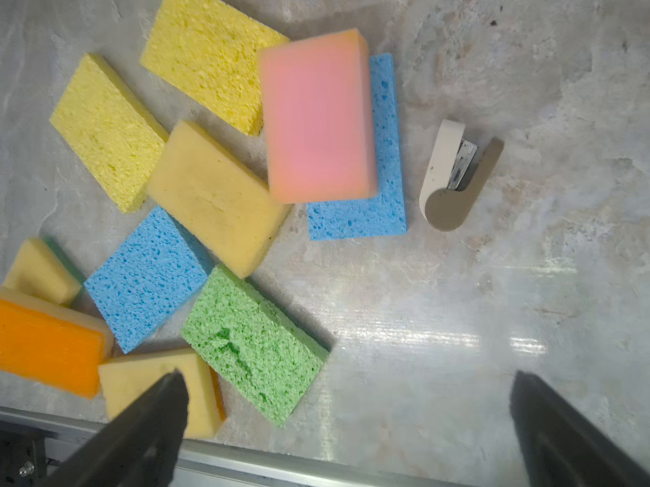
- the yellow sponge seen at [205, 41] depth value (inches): 11.2
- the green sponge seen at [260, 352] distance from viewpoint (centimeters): 28.5
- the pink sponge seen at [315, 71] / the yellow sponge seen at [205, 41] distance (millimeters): 115
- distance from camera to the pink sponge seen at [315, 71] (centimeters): 23.4
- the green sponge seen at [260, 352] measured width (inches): 3.0
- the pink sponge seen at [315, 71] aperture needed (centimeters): 7.7
